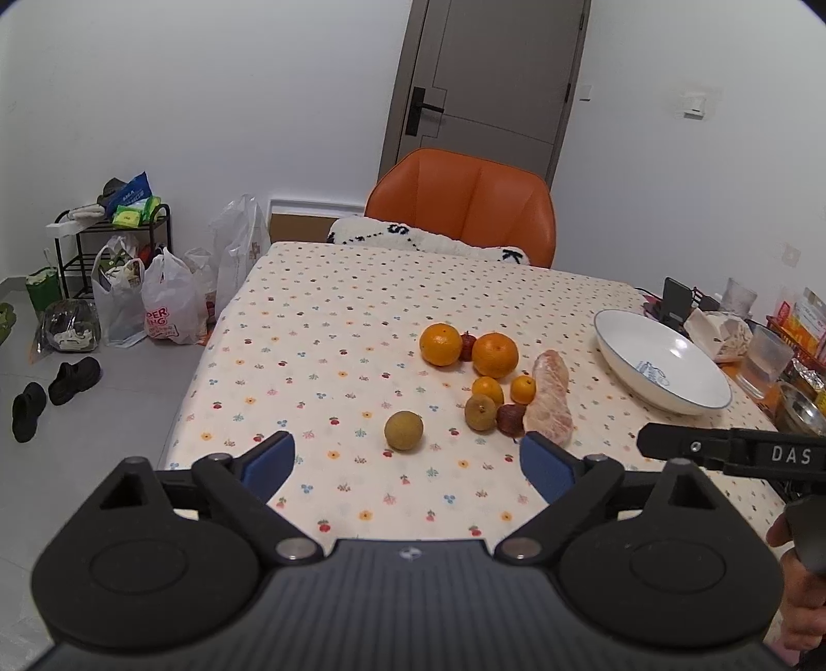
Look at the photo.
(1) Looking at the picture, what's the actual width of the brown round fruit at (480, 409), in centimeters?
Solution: 2.4
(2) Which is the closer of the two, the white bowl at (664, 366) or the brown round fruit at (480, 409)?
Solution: brown round fruit
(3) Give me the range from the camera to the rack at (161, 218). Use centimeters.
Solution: 143.6
